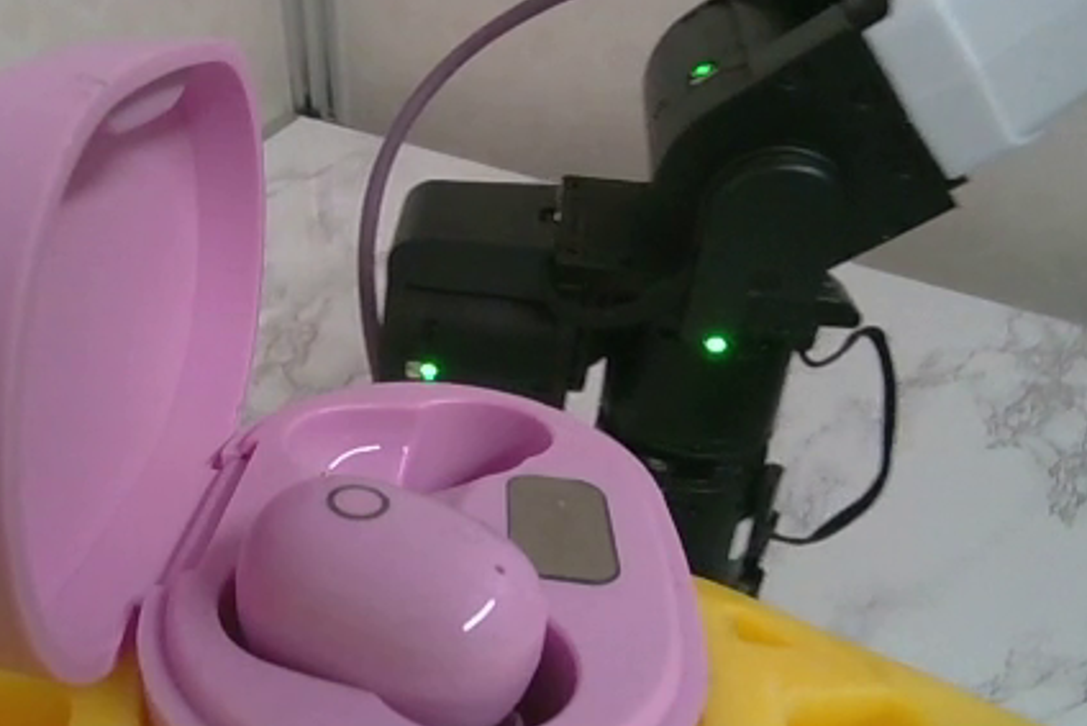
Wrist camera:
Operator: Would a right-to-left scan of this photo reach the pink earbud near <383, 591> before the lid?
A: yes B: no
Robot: A
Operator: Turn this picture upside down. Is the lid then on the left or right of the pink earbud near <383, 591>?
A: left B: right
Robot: B
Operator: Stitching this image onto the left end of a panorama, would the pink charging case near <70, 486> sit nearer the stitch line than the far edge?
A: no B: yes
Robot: A
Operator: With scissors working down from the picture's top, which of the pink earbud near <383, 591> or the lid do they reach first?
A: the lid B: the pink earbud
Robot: A
